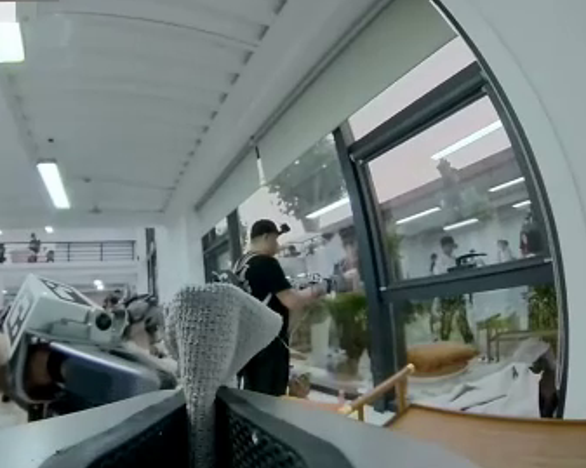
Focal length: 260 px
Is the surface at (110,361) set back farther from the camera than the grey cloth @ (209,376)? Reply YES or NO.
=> YES
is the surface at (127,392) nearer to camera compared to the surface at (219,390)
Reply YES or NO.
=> NO
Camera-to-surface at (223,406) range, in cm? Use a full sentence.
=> Along the camera's viewing axis, the surface at (223,406) is 8.4 centimetres out.
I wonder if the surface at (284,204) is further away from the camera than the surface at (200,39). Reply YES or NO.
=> YES
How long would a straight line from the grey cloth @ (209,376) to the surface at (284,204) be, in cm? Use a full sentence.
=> The distance separating the grey cloth @ (209,376) and the surface at (284,204) is roughly 219.0 centimetres.
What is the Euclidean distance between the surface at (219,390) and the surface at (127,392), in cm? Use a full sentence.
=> Measured in 3D, the distance from the surface at (219,390) to the surface at (127,392) is 8.3 centimetres.
